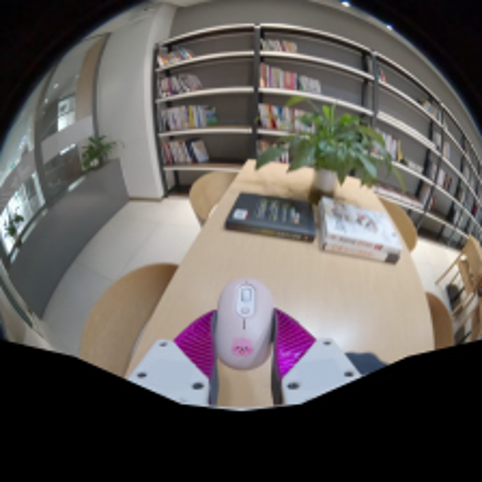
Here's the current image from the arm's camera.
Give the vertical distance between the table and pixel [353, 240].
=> 4.5 centimeters.
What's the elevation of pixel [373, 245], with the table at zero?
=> 4.2 centimeters.
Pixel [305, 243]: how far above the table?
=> 0.0 centimeters.
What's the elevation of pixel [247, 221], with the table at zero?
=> 3.2 centimeters.
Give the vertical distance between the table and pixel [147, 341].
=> 0.0 centimeters.
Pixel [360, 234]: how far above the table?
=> 5.2 centimeters.
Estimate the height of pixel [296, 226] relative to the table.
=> 3.1 centimeters.
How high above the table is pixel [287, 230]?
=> 2.7 centimeters.
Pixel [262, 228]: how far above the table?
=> 2.3 centimeters.
